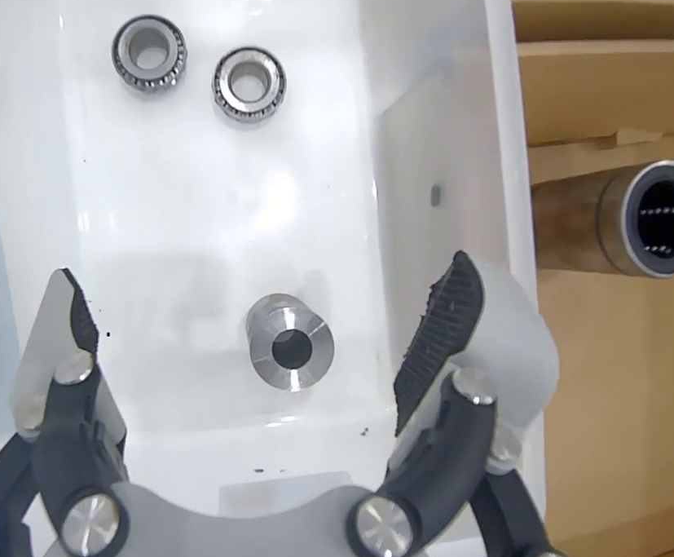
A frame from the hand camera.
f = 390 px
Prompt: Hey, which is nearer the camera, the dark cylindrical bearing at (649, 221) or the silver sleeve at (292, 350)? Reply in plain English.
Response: The silver sleeve is in front.

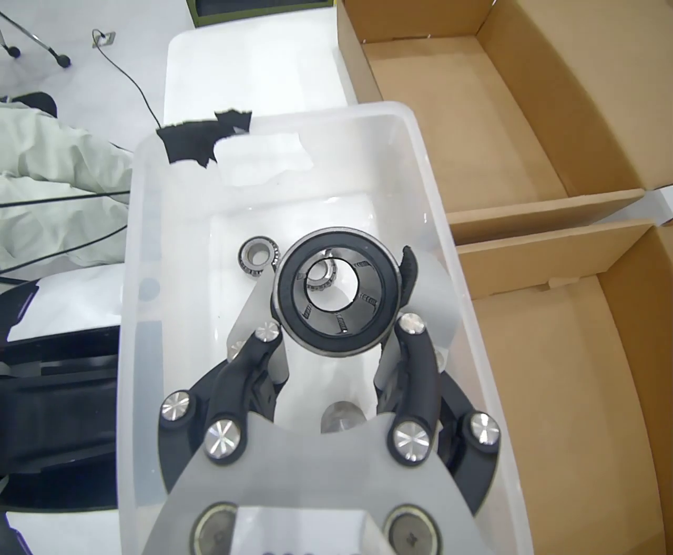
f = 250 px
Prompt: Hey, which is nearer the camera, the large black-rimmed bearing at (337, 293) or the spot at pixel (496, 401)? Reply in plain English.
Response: The spot at pixel (496, 401) is in front.

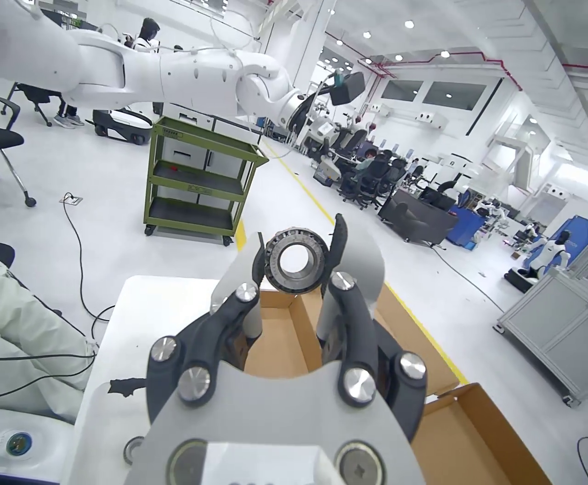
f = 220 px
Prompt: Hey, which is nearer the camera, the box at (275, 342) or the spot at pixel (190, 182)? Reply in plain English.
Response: The box at (275, 342) is in front.

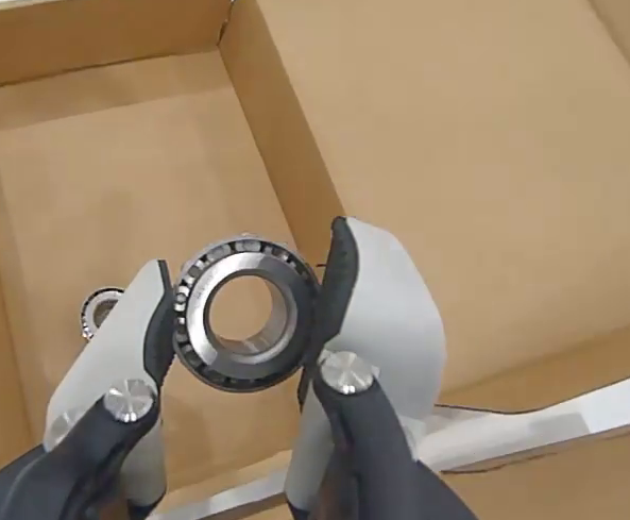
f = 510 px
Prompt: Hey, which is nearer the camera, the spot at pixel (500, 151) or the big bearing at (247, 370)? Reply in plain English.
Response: The big bearing at (247, 370) is in front.

